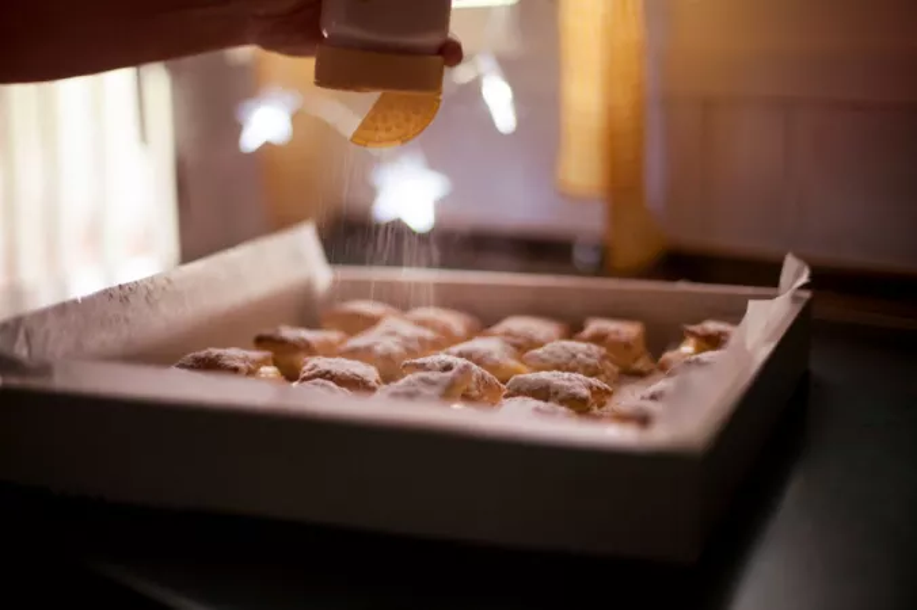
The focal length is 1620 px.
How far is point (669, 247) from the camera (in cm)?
133.6
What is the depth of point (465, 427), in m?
0.783
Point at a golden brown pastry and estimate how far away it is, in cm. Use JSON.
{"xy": [562, 389], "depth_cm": 96.2}
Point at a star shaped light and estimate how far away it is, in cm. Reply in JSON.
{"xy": [408, 191], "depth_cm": 140.6}
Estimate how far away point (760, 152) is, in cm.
128.4
